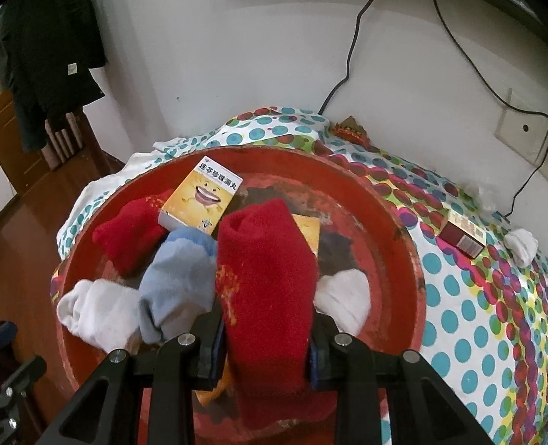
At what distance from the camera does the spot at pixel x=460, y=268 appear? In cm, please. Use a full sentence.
The z-distance from the camera to the spot at pixel x=460, y=268 is 19.7 cm.
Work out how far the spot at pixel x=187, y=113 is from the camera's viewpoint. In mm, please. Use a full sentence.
The distance from the camera to the spot at pixel x=187, y=113 is 592 mm.
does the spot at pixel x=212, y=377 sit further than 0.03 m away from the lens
yes
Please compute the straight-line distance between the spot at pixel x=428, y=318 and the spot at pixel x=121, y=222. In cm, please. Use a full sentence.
Between the spot at pixel x=428, y=318 and the spot at pixel x=121, y=222, the distance is 29.1 cm.
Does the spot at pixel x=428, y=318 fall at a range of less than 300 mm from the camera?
yes
